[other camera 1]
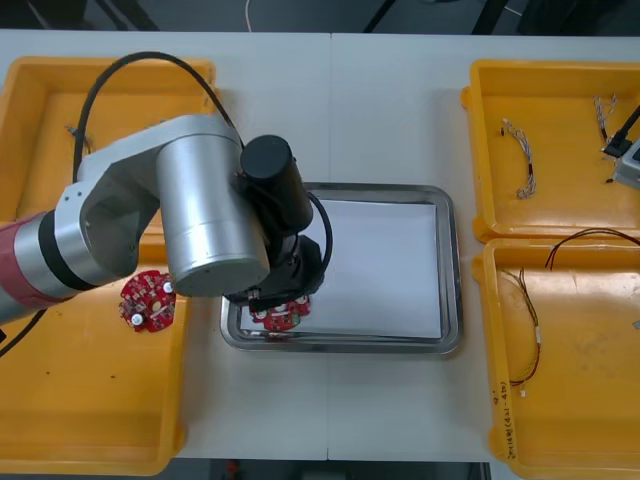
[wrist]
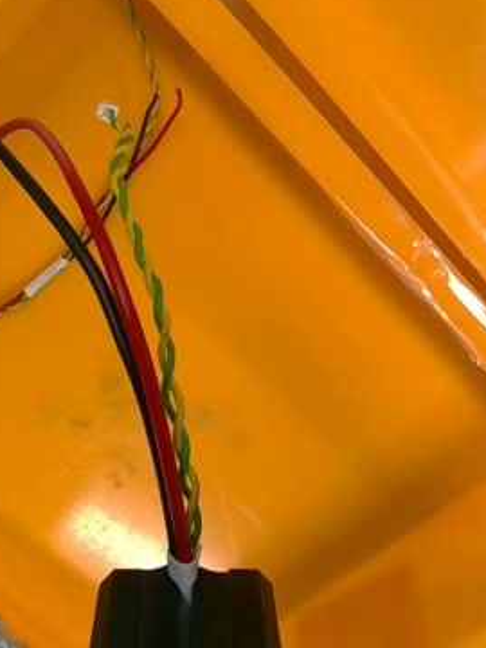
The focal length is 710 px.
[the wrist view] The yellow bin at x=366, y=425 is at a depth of 35.3 cm.
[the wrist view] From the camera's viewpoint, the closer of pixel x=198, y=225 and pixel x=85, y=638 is pixel x=198, y=225.
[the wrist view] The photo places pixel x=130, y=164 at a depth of 28.5 cm.
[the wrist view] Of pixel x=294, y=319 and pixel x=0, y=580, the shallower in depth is pixel x=294, y=319.
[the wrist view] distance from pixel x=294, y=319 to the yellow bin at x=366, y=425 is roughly 6.8 cm
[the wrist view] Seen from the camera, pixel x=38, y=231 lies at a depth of 29.5 cm.
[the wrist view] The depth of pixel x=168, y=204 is 29.5 cm.
